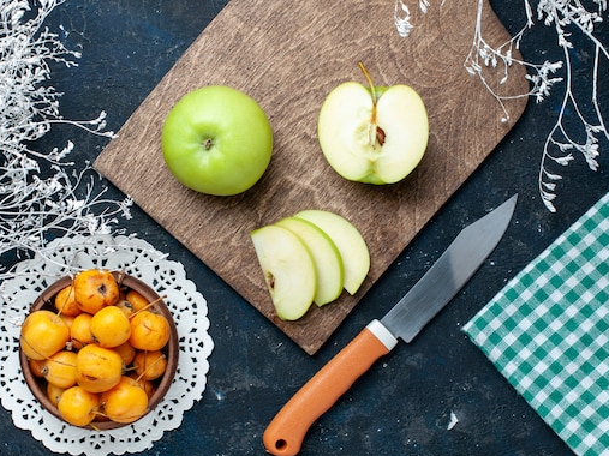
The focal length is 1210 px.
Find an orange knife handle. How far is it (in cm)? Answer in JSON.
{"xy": [326, 389], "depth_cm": 83.0}
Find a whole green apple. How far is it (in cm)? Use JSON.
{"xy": [218, 141], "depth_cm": 78.0}
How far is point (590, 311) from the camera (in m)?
0.83
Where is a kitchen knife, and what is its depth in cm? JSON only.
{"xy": [388, 331], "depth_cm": 83.2}
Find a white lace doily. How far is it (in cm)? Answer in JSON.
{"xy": [70, 264], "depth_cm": 83.1}
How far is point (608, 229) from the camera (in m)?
0.83
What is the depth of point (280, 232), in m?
0.82
